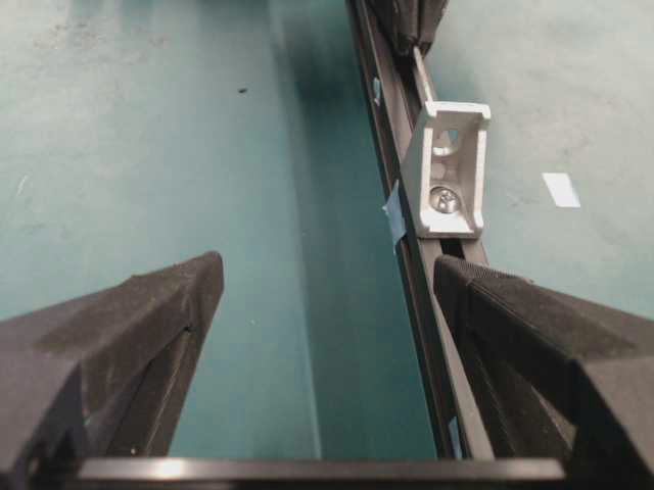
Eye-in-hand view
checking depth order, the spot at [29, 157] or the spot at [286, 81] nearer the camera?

spot at [29, 157]

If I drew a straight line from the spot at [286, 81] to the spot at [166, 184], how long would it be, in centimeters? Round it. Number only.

8

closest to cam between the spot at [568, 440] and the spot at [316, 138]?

spot at [568, 440]

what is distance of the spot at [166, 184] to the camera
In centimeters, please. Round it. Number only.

23

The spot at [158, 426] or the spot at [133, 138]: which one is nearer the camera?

spot at [158, 426]

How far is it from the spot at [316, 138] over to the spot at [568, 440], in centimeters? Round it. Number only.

16

